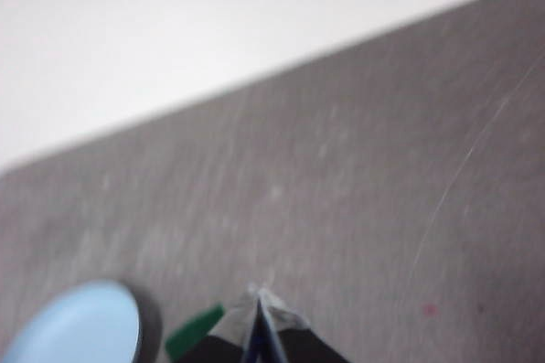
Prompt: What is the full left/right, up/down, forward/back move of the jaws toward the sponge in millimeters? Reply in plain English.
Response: Looks like 62 mm to the left, 168 mm down and 209 mm forward.

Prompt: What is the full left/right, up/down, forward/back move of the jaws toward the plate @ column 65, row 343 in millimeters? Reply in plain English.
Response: Looks like 230 mm to the left, 245 mm down and 291 mm forward.

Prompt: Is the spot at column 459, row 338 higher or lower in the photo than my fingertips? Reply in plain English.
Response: The spot at column 459, row 338 is lower in the photo.

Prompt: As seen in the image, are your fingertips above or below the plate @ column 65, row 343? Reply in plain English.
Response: In the image, the fingertips are above the plate @ column 65, row 343.

